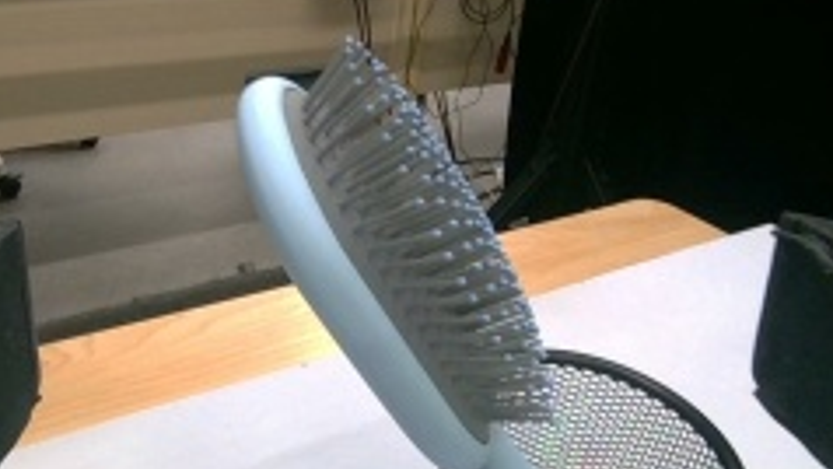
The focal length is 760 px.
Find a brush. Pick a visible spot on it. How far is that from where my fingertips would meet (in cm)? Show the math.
Where the fingertips would meet: at (381, 250), depth ≈ 11.4 cm
Brush: at (372, 218), depth ≈ 16.2 cm
Ahead = object depth − fingertip depth = 16.2 − 11.4 = 4.8 cm
Right of the fingertips ≈ 0.2 cm
Down from the fingertips ≈ -0.3 cm
Straight-line distance = √(ahead² + right² + down²) = √(4.8² + 0.2² + (-0.3)²) = 4.8 cm
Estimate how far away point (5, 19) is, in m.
1.228
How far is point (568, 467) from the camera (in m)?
0.271
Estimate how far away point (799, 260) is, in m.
0.085
